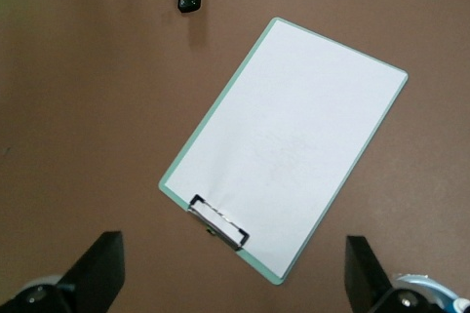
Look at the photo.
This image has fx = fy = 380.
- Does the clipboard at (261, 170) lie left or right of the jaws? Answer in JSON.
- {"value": "right"}
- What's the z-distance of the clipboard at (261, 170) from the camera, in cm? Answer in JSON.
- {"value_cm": 49.7}
